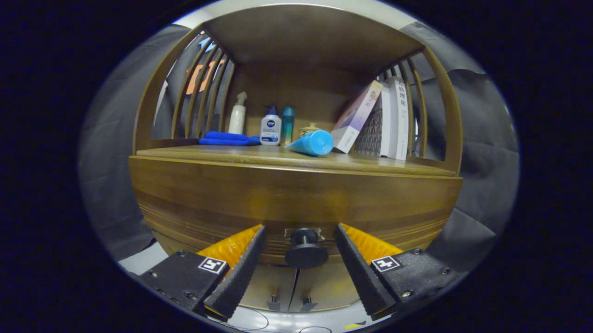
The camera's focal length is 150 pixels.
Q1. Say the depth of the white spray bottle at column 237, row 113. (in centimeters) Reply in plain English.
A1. The z-distance from the camera to the white spray bottle at column 237, row 113 is 39.2 cm.

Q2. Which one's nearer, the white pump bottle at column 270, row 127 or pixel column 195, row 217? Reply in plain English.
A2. Of the white pump bottle at column 270, row 127 and pixel column 195, row 217, the one in front from the camera's view is pixel column 195, row 217.

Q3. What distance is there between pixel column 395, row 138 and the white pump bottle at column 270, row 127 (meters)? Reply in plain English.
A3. The real-world distance between pixel column 395, row 138 and the white pump bottle at column 270, row 127 is approximately 0.334 m.

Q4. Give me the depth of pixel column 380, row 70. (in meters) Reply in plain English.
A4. In this image, the depth of pixel column 380, row 70 is roughly 0.354 m.

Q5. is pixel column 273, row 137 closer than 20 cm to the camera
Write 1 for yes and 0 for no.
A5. 0

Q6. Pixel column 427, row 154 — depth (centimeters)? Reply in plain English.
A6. Seen from the camera, pixel column 427, row 154 lies at a depth of 23.8 cm.

